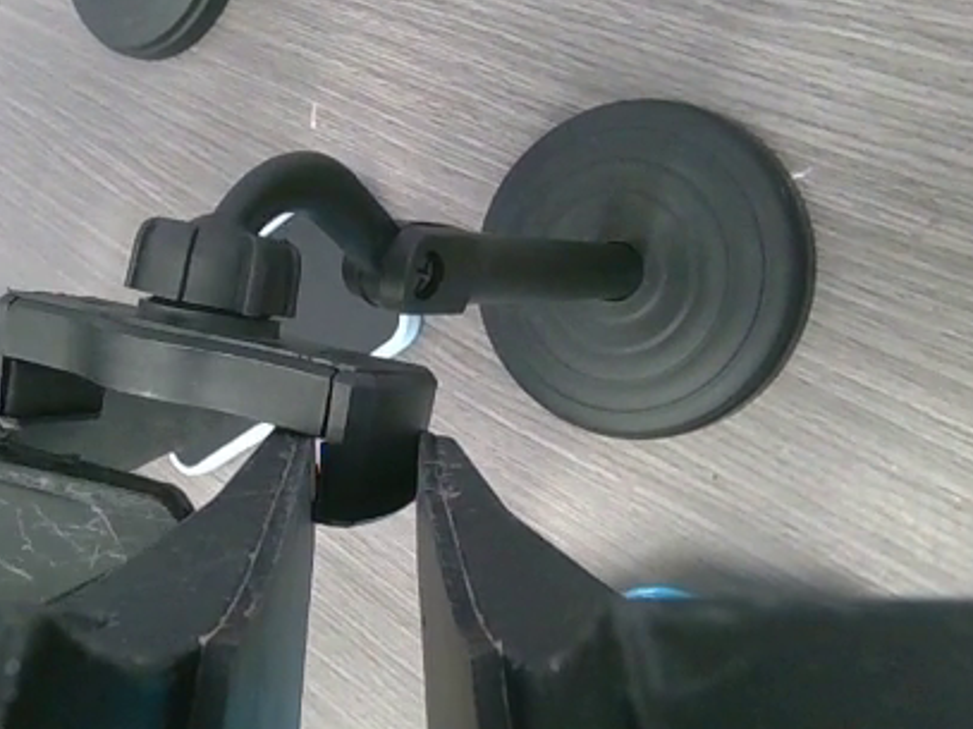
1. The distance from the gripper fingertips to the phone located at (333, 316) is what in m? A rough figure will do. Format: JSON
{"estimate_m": 0.23}
